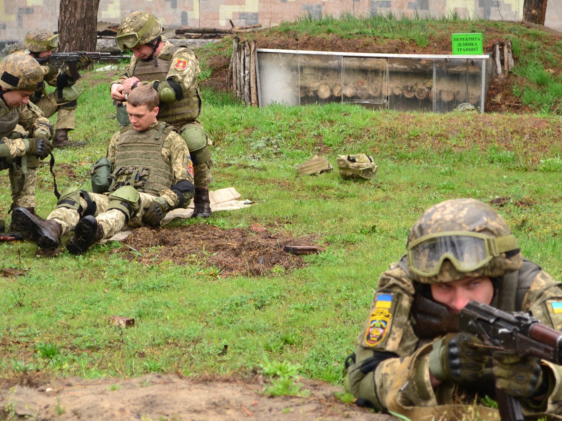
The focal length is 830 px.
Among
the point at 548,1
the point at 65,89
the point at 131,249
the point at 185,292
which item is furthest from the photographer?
the point at 548,1

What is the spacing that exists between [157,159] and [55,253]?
1575 mm

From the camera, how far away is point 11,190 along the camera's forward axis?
9.09m

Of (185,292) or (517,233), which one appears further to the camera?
(517,233)

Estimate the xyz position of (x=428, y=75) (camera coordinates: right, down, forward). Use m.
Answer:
(2.72, -2.50, 15.31)

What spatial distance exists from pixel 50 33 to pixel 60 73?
0.60 metres

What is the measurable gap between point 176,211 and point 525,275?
6222 mm

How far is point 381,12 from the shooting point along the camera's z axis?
22.3 metres

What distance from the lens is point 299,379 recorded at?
4.35m

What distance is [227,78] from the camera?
16.6m

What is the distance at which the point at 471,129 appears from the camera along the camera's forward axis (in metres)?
12.8

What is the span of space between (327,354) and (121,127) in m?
8.57

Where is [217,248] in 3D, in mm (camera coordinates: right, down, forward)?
(-592, 353, 7736)

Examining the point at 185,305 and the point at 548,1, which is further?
the point at 548,1

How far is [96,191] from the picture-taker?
8284mm

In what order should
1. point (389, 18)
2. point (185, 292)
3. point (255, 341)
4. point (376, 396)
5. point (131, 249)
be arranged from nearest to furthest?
1. point (376, 396)
2. point (255, 341)
3. point (185, 292)
4. point (131, 249)
5. point (389, 18)

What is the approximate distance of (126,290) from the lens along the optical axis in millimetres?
6497

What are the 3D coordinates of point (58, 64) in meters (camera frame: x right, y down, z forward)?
(-3.19, -2.09, 11.70)

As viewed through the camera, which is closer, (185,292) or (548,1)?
(185,292)

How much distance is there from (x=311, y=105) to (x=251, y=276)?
842cm

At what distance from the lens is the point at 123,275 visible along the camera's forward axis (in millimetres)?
6921

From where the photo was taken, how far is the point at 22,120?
339 inches

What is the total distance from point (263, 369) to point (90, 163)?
8117mm
